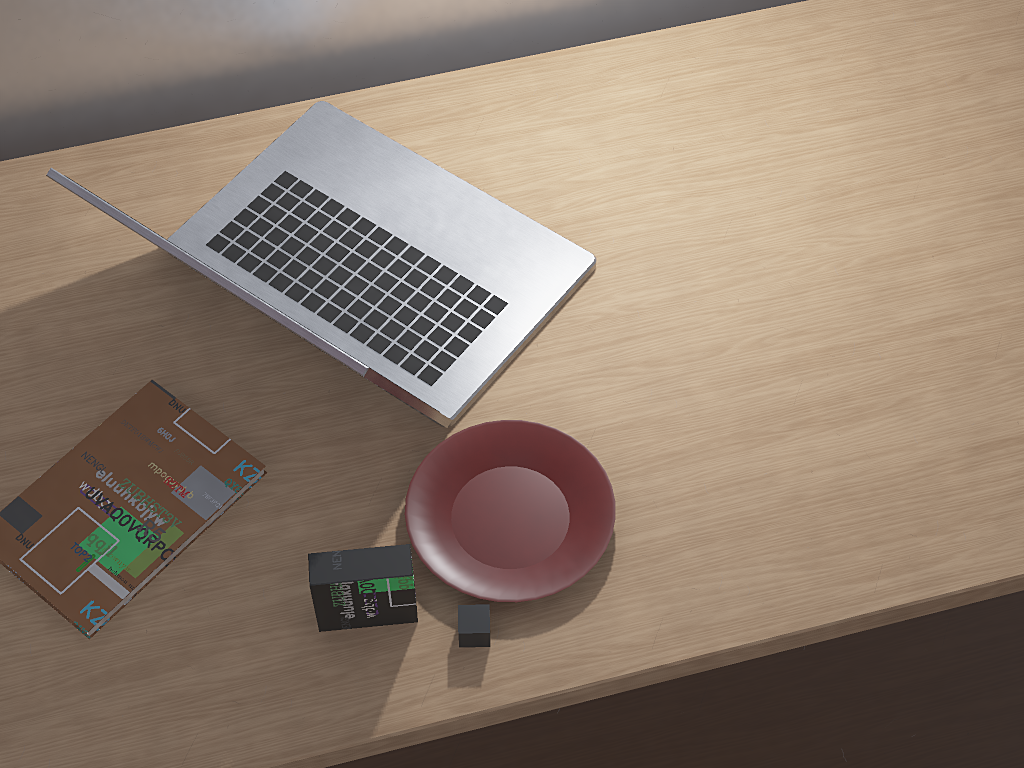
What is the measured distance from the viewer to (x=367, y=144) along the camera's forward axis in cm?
170.4

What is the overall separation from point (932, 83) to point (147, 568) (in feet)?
2.94

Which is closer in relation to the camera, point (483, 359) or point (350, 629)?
point (350, 629)

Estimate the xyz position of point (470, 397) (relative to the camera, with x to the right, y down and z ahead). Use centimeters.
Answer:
(-3.6, 1.2, 154.0)

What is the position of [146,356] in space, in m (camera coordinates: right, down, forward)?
(-0.324, -0.024, 1.580)

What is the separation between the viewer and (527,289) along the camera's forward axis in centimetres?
160.5

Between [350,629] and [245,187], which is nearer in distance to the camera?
[350,629]

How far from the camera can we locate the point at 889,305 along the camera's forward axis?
5.273 ft

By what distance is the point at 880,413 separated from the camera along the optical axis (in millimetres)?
1542

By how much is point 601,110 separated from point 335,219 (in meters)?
0.29

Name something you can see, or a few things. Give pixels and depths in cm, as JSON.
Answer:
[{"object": "book", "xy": [122, 507], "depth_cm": 148.0}, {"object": "laptop", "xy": [377, 259], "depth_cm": 162.4}]

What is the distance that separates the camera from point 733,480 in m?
1.50

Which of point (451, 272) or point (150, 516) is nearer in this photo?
point (150, 516)

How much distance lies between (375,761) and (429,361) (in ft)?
2.87

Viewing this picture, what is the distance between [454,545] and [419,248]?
309 millimetres

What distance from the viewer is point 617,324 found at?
159.7 cm

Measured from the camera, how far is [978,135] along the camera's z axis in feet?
5.65

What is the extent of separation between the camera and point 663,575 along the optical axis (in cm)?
145.4
